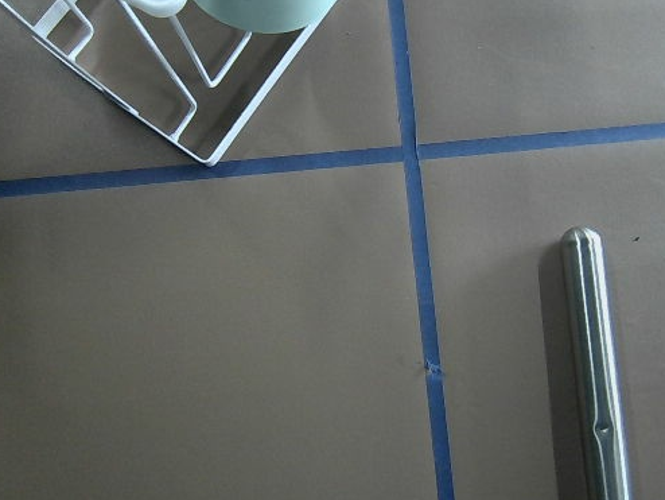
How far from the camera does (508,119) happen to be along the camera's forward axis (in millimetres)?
387

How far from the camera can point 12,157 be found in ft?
1.276

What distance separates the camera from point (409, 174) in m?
0.386

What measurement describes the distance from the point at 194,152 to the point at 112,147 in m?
0.050

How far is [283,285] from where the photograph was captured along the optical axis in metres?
0.384

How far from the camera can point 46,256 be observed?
1.266ft

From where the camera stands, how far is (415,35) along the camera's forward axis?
1.280 ft

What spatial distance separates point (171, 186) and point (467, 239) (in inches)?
7.25

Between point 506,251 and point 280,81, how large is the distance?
0.175 metres

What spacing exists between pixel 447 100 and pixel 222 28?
0.146 metres

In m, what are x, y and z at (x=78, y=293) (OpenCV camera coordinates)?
(-0.151, 0.026, 0.385)

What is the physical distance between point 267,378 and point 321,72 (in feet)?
0.625

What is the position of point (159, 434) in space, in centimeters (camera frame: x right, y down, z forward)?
(-10.2, 10.9, 38.0)

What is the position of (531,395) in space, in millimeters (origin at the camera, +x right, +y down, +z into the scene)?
(121, 89, 378)

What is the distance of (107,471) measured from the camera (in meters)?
0.380

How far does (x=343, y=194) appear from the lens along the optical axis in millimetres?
386

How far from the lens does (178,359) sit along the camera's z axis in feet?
1.254

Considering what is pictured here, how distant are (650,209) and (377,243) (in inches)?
6.85
